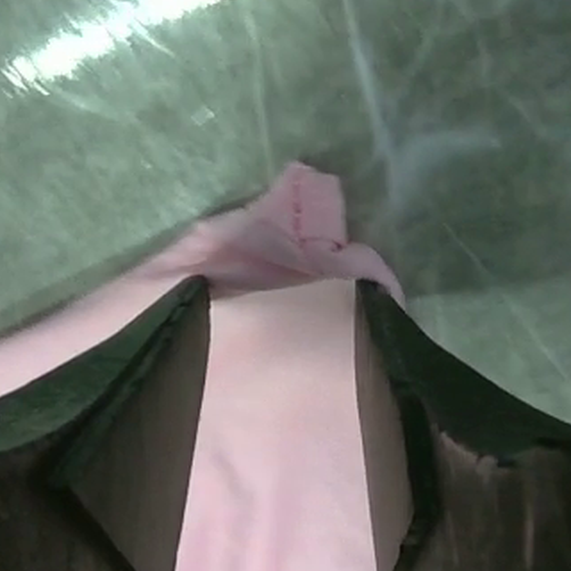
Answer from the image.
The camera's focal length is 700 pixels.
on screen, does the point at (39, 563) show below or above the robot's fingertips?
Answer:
Below.
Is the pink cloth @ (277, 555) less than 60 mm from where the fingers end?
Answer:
No.
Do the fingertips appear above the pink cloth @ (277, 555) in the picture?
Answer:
Yes.
